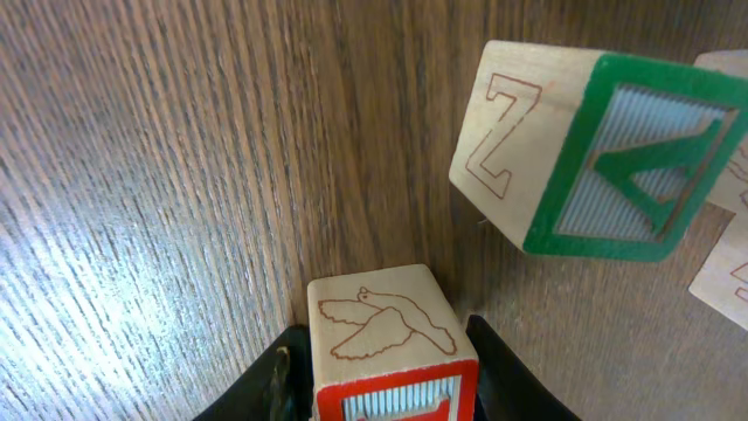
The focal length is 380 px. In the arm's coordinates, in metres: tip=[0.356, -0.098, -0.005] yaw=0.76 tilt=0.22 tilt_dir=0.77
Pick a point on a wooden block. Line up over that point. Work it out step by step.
Wooden block: at (393, 352)
Where the gripper would land: (365, 327)
Gap right in the picture ~ 0.000 m
Gap up in the picture ~ 0.018 m (as if seen from straight overhead; perspective puts the point's pixel below the landing spot)
Picture right, in the arm's axes = (cos(yaw), sin(yaw)) = (cos(0.76), sin(0.76)) = (0.725, 0.689)
Picture up, in the arm's axes = (-sin(yaw), cos(yaw)) = (-0.689, 0.725)
Move = gap right * picture right + gap up * picture up = 0.000 * (0.725, 0.689) + 0.018 * (-0.689, 0.725) = (-0.012, 0.013) m
Goal = tip + move = (0.356, -0.098) + (-0.012, 0.013) = (0.344, -0.085) m
Length of the move = sqrt((-0.012)**2 + 0.013**2) = 0.018 m
Lined up to begin with (within 0.02 m)? 0.018 < 0.02, so yes
